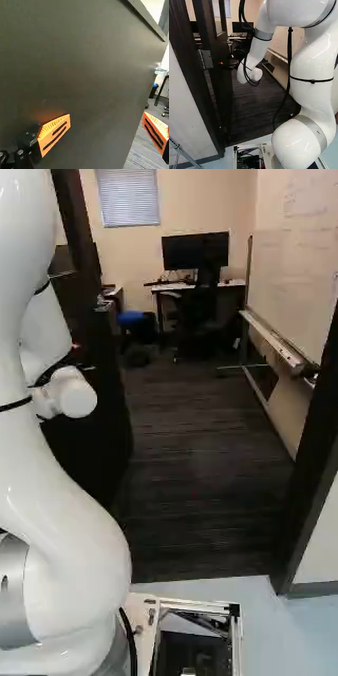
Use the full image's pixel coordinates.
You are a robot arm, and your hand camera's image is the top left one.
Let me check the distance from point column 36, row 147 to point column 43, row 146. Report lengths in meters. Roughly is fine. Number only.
0.01
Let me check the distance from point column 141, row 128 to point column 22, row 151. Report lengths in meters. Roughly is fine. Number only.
1.73
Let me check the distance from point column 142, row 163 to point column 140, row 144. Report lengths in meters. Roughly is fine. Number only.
0.26
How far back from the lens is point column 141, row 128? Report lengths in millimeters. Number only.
1420
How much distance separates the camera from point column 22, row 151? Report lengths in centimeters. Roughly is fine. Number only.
11
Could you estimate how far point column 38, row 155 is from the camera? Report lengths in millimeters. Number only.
118
